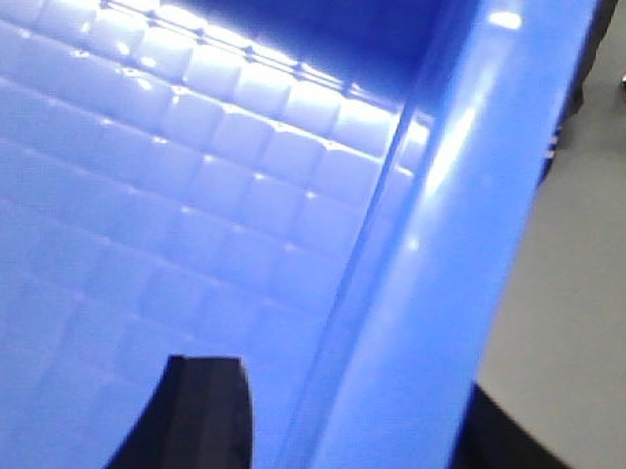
> From where this photo was taken, how far away is pixel (484,426)? (in inches) Digits only.
4
> Tell me the distance between the camera and pixel (52,307). (in inches) Digits only.
9
> Tell me the distance from the viewpoint to pixel (258,404). (in inches) Digits only.
9
> Depth to pixel (408,93), please. (in inches) Digits only.
10
> When you look at this photo, can you tell me which of the two, pixel (198,12) or pixel (437,266), is positioned farther away from the camera that took it?
pixel (198,12)
